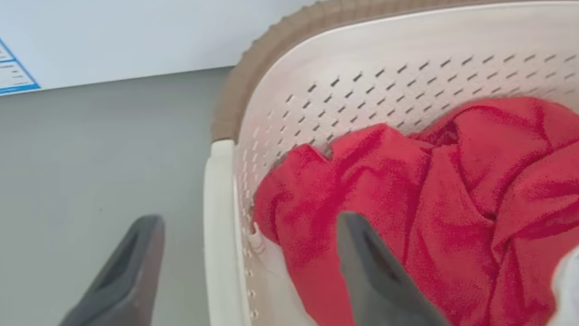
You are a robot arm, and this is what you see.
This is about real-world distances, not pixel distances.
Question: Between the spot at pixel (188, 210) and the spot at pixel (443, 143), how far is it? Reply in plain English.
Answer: About 6.9 inches apart.

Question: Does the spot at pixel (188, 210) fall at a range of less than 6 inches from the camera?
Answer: No.

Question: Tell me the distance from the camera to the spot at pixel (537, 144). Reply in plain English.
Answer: Roughly 10.7 inches from the viewpoint.

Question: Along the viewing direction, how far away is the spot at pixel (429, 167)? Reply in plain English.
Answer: Roughly 11.0 inches.

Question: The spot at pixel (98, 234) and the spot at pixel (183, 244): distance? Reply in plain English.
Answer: My estimate is 2.4 inches.

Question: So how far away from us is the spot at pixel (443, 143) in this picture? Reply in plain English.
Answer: Estimated at 11.4 inches.

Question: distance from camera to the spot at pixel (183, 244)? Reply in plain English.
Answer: It's roughly 11.2 inches from the lens.

